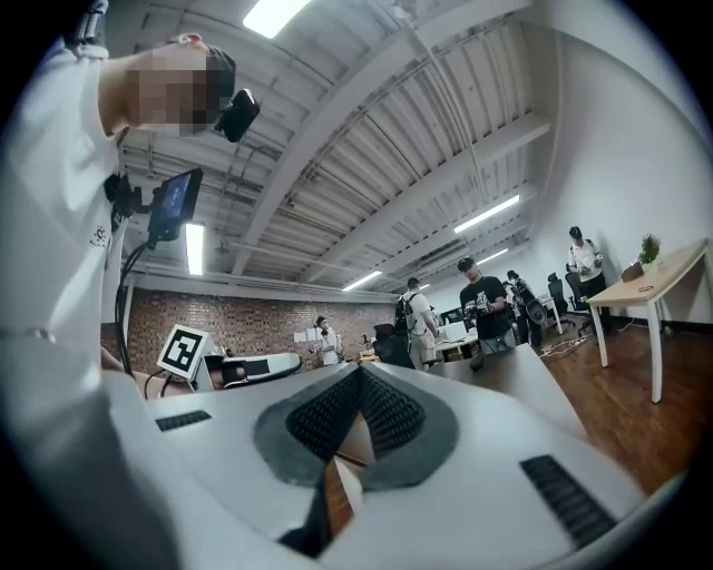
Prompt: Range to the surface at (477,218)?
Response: 2.20 metres

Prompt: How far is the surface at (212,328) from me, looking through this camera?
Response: 2.53 metres

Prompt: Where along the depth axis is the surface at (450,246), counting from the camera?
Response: 4.15 metres

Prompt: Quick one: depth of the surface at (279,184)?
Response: 1.43 metres

